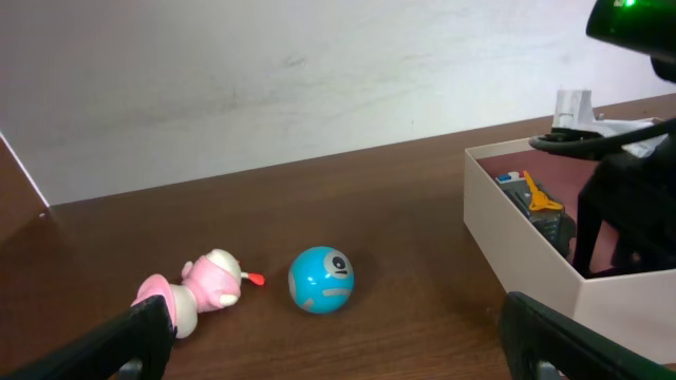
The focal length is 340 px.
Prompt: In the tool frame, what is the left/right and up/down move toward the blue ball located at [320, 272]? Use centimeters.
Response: 1.5 cm to the left; 11.7 cm down

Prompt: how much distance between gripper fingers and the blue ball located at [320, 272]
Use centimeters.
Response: 19.7 cm

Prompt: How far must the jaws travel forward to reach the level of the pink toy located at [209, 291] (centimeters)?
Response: 17.5 cm

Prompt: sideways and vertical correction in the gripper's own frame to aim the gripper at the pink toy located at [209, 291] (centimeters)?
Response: 12.1 cm to the left; 15.4 cm down

